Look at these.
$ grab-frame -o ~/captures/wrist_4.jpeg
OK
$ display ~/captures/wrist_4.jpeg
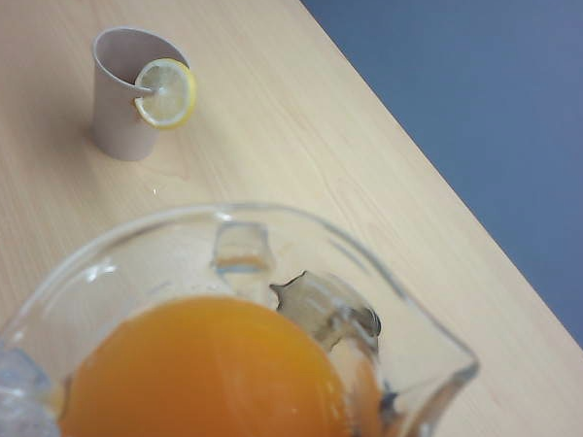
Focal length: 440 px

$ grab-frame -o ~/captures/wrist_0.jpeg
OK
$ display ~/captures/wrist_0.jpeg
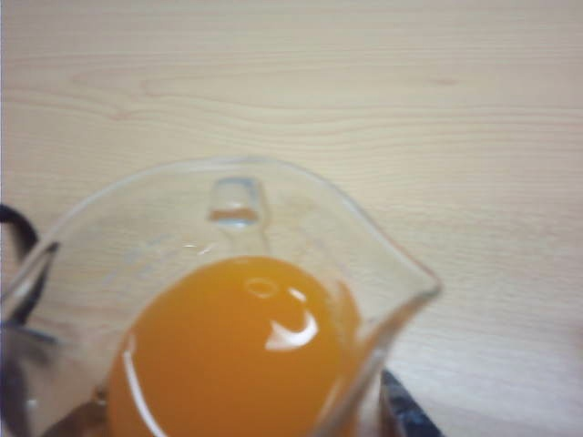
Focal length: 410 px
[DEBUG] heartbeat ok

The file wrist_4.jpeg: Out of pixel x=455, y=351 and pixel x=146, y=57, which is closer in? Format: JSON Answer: {"result": "pixel x=146, y=57"}
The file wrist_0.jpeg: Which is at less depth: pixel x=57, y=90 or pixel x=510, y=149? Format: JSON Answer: {"result": "pixel x=510, y=149"}
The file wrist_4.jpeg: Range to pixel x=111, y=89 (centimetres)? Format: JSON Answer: {"result_cm": 33.4}
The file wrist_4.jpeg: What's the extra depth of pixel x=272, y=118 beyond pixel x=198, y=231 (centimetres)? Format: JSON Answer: {"result_cm": 14.7}
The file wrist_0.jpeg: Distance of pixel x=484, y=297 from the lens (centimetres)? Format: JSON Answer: {"result_cm": 12.5}
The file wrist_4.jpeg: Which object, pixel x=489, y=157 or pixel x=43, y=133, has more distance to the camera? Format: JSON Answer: {"result": "pixel x=489, y=157"}
